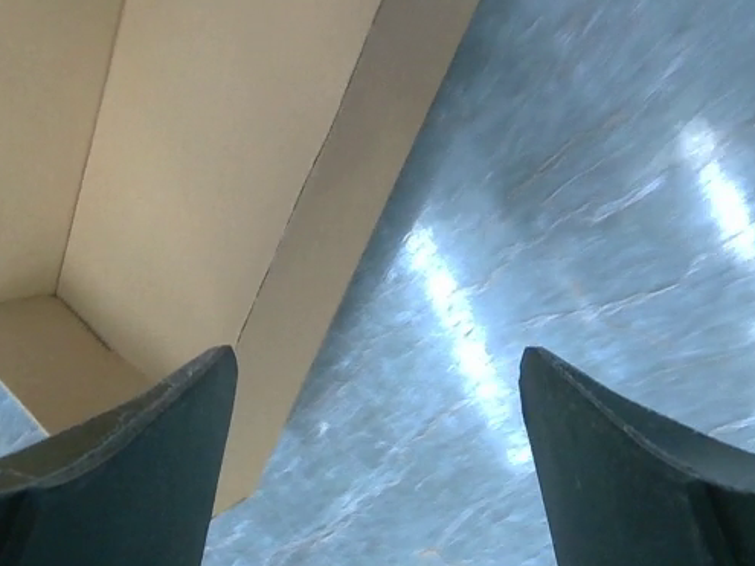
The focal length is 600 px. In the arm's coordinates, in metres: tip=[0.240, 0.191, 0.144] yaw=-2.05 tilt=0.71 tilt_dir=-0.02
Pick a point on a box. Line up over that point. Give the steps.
Box: at (168, 118)
Going straight down, the gripper lands at: (482, 259)
Error right in the image ≈ -0.159 m
Error up in the image ≈ 0.064 m
Image right, in the arm's axes = (cos(yaw), sin(yaw)) = (cos(-2.05), sin(-2.05)) = (-0.461, -0.887)
Image up, in the arm's axes = (-sin(yaw), cos(yaw)) = (0.887, -0.461)
Move = error right × image right + error up × image up = -0.159 × (-0.461, -0.887) + 0.064 × (0.887, -0.461) = (0.130, 0.112) m
New position = tip + move = (0.240, 0.191) + (0.130, 0.112) = (0.370, 0.303) m
Distance to move = √(0.130² + 0.112²) = 0.172 m
Lined up to begin with (within 0.02 m)? 0.172 ≥ 0.02, so no
